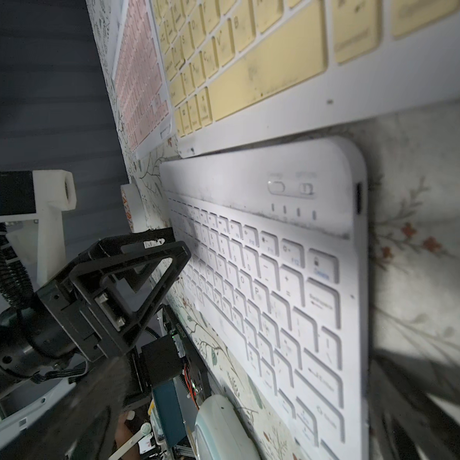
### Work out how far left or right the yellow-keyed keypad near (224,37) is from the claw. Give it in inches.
left by 0.5 inches

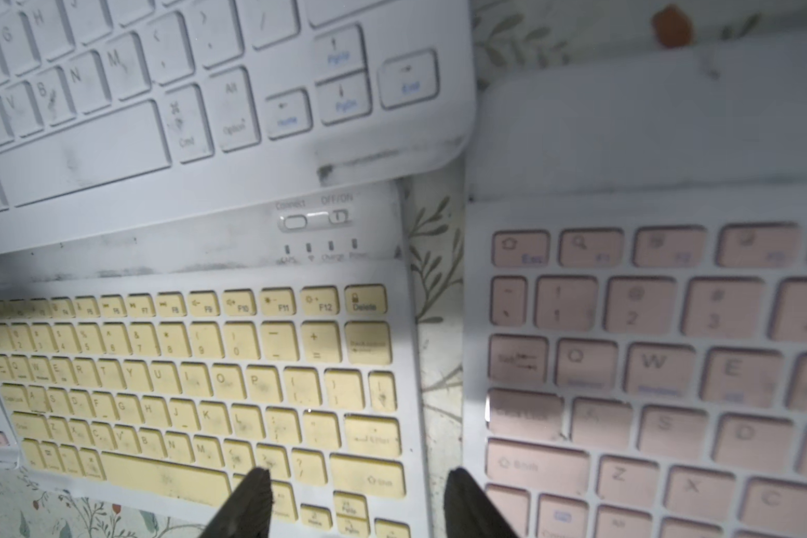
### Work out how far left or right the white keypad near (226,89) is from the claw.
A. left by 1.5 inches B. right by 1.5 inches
A

